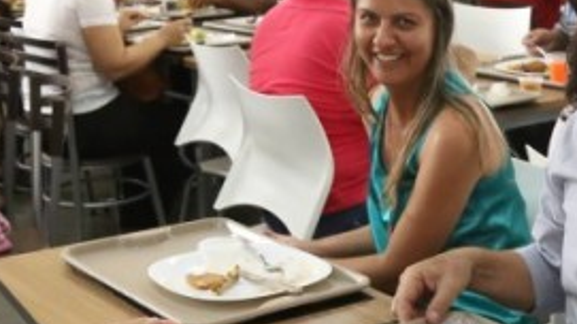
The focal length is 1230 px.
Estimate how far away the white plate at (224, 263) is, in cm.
207.6
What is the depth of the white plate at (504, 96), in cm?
390.6
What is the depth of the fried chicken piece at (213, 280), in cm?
200.6
